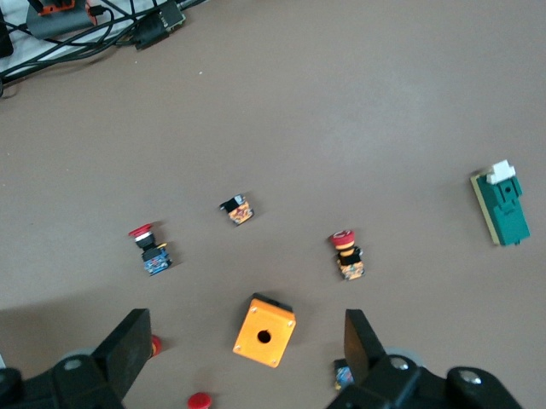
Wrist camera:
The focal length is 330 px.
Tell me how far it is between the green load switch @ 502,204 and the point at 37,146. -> It's about 746 mm.
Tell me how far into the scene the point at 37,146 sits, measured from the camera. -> Roughly 532 mm.
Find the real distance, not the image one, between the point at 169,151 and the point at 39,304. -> I'd say 341 mm.
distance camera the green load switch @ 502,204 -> 509 mm from the camera.
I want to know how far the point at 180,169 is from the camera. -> The camera is 536 mm from the point at 180,169.
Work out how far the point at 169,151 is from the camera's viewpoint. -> Looks like 534 mm.
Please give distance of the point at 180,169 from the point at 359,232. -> About 310 mm.
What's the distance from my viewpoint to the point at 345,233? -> 526 mm or so.
